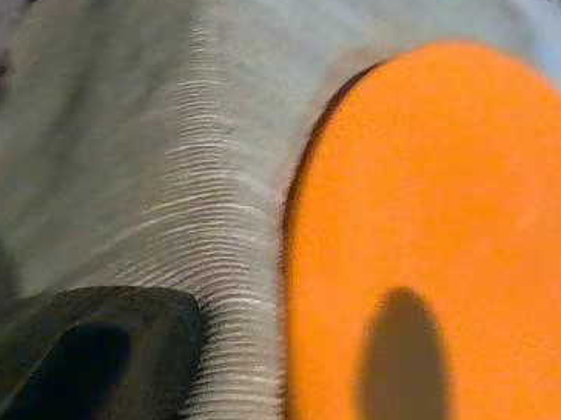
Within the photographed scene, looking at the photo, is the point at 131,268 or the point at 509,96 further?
the point at 509,96

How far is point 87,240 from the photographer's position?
0.481 feet

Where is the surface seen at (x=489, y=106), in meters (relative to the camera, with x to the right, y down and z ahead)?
(0.068, -0.034, 0.201)

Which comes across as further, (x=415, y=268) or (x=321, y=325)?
(x=415, y=268)

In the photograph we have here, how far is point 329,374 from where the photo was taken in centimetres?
11.3

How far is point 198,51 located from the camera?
0.169 meters

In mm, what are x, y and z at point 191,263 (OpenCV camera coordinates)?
(-17, 11, 124)

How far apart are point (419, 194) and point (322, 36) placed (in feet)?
0.194

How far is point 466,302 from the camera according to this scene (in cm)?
14.9

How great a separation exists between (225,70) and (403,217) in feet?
0.190

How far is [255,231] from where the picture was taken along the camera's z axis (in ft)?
0.426

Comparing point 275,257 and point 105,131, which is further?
point 105,131

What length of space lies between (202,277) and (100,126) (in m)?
0.072

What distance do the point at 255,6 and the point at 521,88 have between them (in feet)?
0.330

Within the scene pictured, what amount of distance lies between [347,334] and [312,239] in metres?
0.022

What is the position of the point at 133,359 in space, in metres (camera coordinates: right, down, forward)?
(-0.017, 0.018, 0.075)

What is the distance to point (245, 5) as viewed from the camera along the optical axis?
18.0 cm

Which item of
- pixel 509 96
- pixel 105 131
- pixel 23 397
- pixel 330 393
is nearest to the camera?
pixel 23 397

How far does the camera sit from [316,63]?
17.6 cm

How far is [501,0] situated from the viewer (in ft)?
1.029

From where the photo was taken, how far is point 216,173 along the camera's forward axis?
0.139 meters

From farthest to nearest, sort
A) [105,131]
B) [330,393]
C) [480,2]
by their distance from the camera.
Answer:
1. [480,2]
2. [105,131]
3. [330,393]
